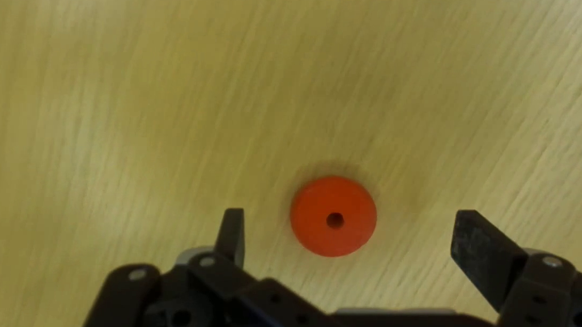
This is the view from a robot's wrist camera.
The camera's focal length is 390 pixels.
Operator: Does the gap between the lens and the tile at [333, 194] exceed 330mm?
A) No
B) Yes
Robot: A)
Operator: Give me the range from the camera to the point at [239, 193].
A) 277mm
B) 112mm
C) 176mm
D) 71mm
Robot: C)
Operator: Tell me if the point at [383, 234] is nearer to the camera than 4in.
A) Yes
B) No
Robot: B)
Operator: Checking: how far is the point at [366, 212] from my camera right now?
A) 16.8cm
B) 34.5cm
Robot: A)
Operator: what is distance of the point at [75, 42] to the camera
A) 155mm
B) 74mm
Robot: A)
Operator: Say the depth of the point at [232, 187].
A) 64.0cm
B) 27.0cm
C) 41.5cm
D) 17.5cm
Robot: D)
